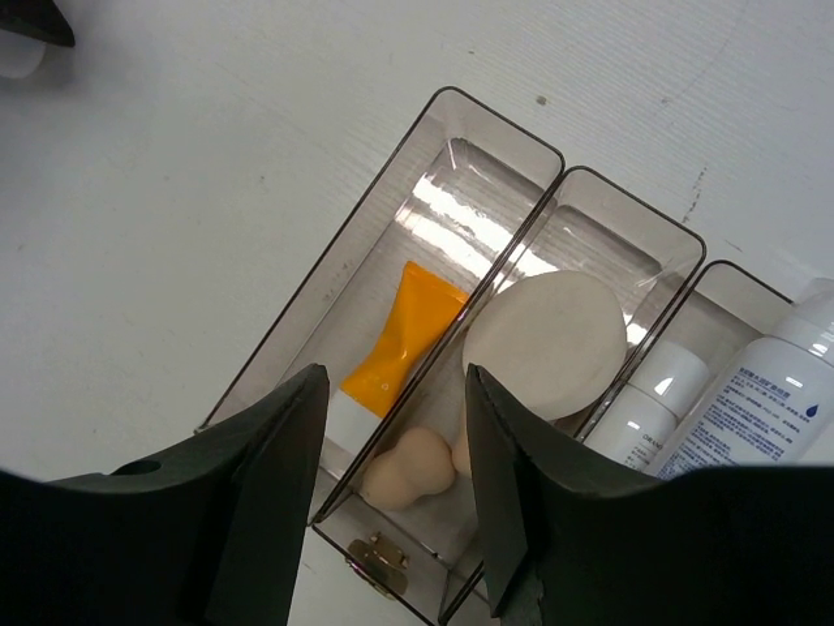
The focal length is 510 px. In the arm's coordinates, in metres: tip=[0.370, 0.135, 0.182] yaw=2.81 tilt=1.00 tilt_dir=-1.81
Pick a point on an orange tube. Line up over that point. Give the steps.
Orange tube: at (398, 331)
Spot straight below the gripper: (445, 377)
Error right in the image ≈ -0.026 m
Error up in the image ≈ 0.025 m
Image right, in the arm's axes = (cos(yaw), sin(yaw)) = (cos(2.81), sin(2.81)) = (-0.946, 0.326)
Image up, in the arm's axes = (-sin(yaw), cos(yaw)) = (-0.326, -0.946)
Move = error right × image right + error up × image up = -0.026 × (-0.946, 0.326) + 0.025 × (-0.326, -0.946) = (0.016, -0.032) m
Goal = tip + move = (0.370, 0.135) + (0.016, -0.032) = (0.386, 0.103) m
Distance to move = √(0.016² + (-0.032)²) = 0.036 m
Lined up to begin with (within 0.02 m)? 0.036 ≥ 0.02, so no
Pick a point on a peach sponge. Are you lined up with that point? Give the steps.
Peach sponge: at (411, 472)
Spot straight below the gripper: (445, 377)
Error right in the image ≈ -0.016 m
Error up in the image ≈ -0.052 m
Image right, in the arm's axes = (cos(yaw), sin(yaw)) = (cos(2.81), sin(2.81)) = (-0.946, 0.326)
Image up, in the arm's axes = (-sin(yaw), cos(yaw)) = (-0.326, -0.946)
Move = error right × image right + error up × image up = -0.016 × (-0.946, 0.326) + (-0.052) × (-0.326, -0.946) = (0.032, 0.044) m
Goal = tip + move = (0.370, 0.135) + (0.032, 0.044) = (0.402, 0.179) m
Distance to move = √(0.032² + 0.044²) = 0.054 m
Lined up (within 0.02 m)? 0.054 ≥ 0.02, so no
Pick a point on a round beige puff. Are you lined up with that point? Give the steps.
Round beige puff: at (546, 342)
Spot straight below the gripper: (445, 377)
Error right in the image ≈ 0.056 m
Error up in the image ≈ 0.017 m
Image right, in the arm's axes = (cos(yaw), sin(yaw)) = (cos(2.81), sin(2.81)) = (-0.946, 0.326)
Image up, in the arm's axes = (-sin(yaw), cos(yaw)) = (-0.326, -0.946)
Move = error right × image right + error up × image up = 0.056 × (-0.946, 0.326) + 0.017 × (-0.326, -0.946) = (-0.059, 0.002) m
Goal = tip + move = (0.370, 0.135) + (-0.059, 0.002) = (0.311, 0.137) m
Distance to move = √((-0.059)² + 0.002²) = 0.059 m
Lined up (within 0.02 m)? 0.059 ≥ 0.02, so no
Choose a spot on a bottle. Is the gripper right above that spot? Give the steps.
Bottle: at (770, 391)
Spot straight below the gripper: (445, 377)
Error right in the image ≈ 0.140 m
Error up in the image ≈ -0.006 m
Image right, in the arm's axes = (cos(yaw), sin(yaw)) = (cos(2.81), sin(2.81)) = (-0.946, 0.326)
Image up, in the arm's axes = (-sin(yaw), cos(yaw)) = (-0.326, -0.946)
Move = error right × image right + error up × image up = 0.140 × (-0.946, 0.326) + (-0.006) × (-0.326, -0.946) = (-0.130, 0.051) m
Goal = tip + move = (0.370, 0.135) + (-0.130, 0.051) = (0.240, 0.186) m
Distance to move = √((-0.130)² + 0.051²) = 0.140 m
Lined up (within 0.02 m)? 0.140 ≥ 0.02, so no
